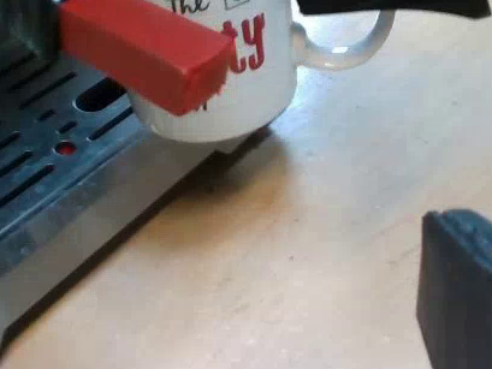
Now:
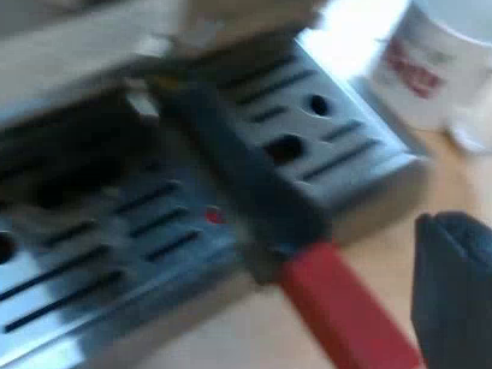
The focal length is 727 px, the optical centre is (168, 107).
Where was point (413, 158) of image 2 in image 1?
hidden
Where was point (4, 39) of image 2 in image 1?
out of view
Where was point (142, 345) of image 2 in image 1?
[21, 303]
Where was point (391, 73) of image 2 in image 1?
hidden
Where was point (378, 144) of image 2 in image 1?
hidden
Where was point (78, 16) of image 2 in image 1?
out of view
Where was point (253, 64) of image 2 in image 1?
hidden
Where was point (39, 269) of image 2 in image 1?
out of view
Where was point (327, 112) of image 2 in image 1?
hidden
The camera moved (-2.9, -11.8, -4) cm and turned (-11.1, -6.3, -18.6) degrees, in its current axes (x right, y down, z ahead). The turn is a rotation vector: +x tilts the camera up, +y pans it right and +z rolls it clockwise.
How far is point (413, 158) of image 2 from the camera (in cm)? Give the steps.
Match in image 1: hidden, so can't triangulate
Depth ≈ 44.9 cm
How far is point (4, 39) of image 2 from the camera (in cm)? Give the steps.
Match in image 1: out of view, so can't triangulate
Depth ≈ 17.8 cm
